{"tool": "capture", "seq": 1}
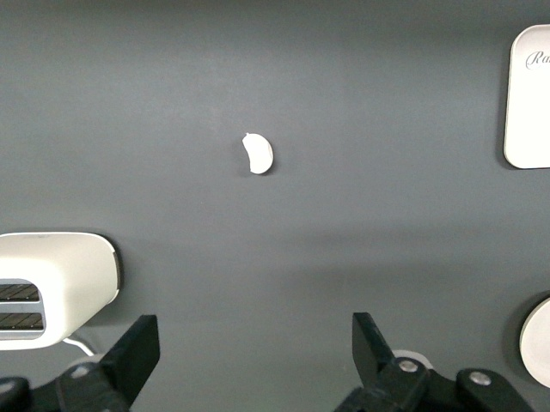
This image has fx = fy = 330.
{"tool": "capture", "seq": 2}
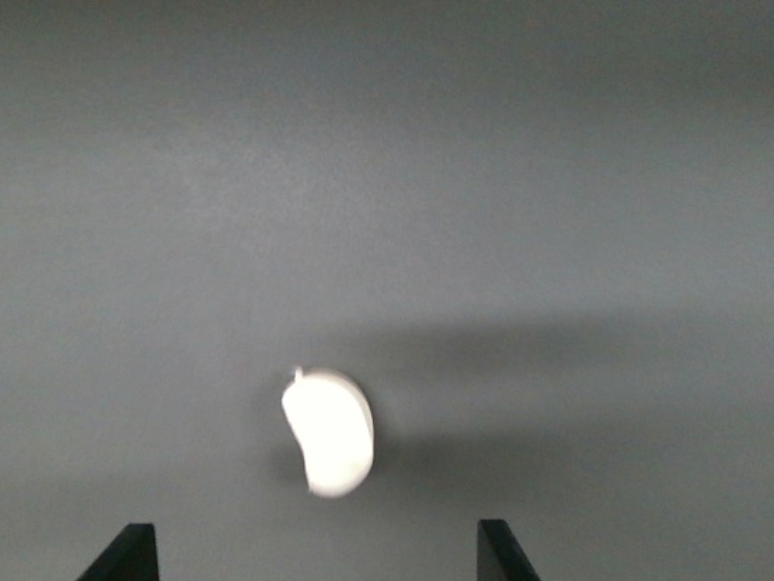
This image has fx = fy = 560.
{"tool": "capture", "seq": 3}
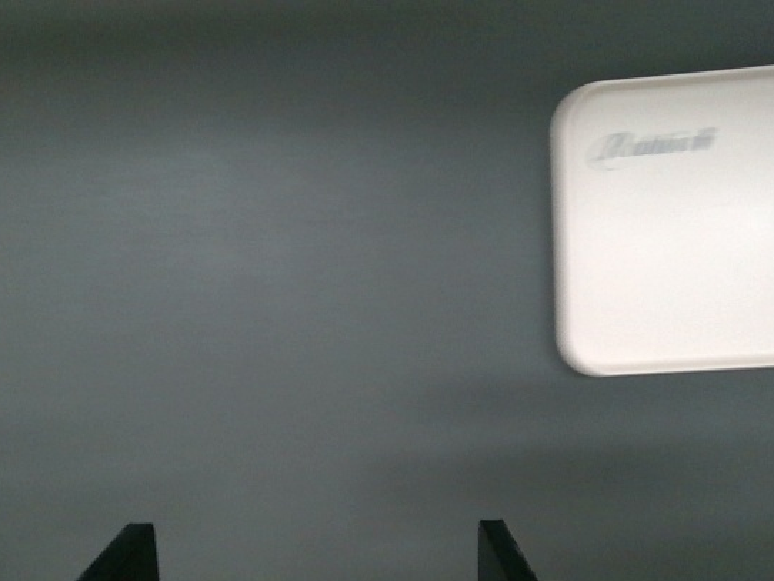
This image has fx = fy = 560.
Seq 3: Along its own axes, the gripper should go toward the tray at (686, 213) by 26 cm right and 14 cm up.
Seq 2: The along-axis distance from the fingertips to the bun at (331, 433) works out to 13 cm.
